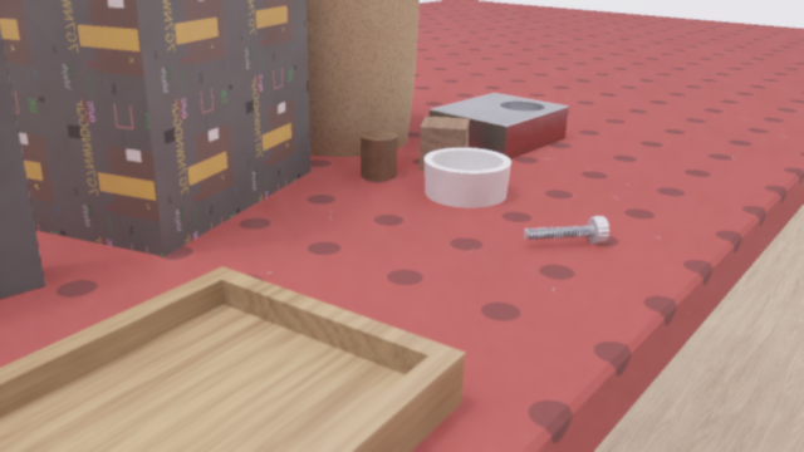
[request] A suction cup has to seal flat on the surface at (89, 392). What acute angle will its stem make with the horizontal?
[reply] 90°.
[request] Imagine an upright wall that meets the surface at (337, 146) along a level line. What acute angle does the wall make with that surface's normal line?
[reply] 84°.
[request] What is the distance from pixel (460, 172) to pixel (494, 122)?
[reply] 3 inches.
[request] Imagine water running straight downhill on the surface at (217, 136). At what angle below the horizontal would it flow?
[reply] 90°.
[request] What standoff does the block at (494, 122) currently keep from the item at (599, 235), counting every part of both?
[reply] 5 inches.
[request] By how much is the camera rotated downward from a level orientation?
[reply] 22°.
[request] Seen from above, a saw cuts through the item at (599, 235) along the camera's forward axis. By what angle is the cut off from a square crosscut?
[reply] 10°.
